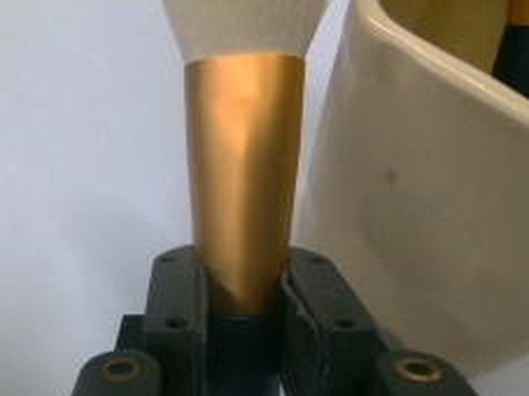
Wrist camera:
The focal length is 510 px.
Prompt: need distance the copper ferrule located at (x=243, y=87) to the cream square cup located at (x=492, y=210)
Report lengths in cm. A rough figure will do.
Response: Around 6 cm, point to point.

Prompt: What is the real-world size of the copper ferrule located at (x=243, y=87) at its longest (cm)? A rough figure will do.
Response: Roughly 4 cm at its longest.

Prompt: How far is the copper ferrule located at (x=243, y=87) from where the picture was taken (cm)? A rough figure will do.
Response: 8 cm.

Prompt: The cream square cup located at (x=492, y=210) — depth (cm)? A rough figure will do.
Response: It's about 10 cm away.

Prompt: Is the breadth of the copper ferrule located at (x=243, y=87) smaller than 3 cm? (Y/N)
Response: Y.

